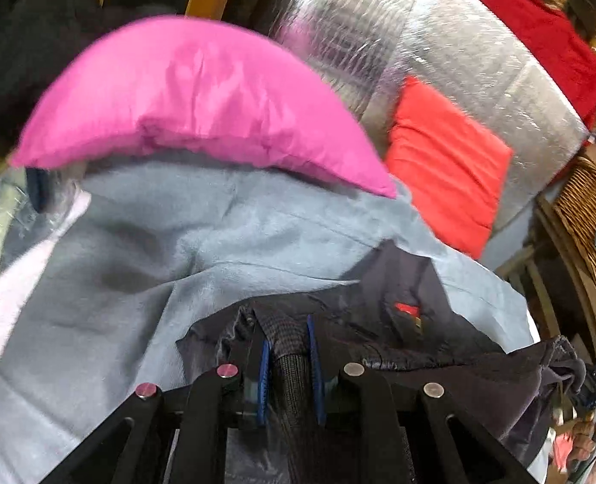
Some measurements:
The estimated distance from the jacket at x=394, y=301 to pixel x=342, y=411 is 26.5 centimetres.
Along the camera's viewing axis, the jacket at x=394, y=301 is 30.6 centimetres out.
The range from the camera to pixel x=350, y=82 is 55.6 centimetres.
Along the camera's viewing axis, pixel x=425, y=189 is 52.7 centimetres out.
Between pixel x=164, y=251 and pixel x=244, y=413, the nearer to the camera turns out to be pixel x=244, y=413.
